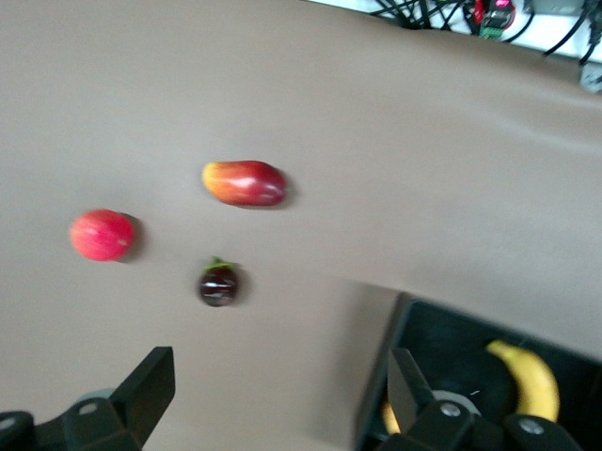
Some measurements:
Operator: right shift needed to reach the round red apple? Yes or no?
Robot: No
Operator: Find the gripper-frame vertical offset from the pointing axis to the round red apple. Give it in centimeters. Use a full sentence.
Robot: In the wrist camera image, the vertical offset of the round red apple from the gripper's pointing line is 2.5 cm up.
Operator: Estimate how far from the lens the round red apple is. Give it in centimeters. Use a full sentence.
Robot: The estimated depth of the round red apple from the camera is 50.7 cm.
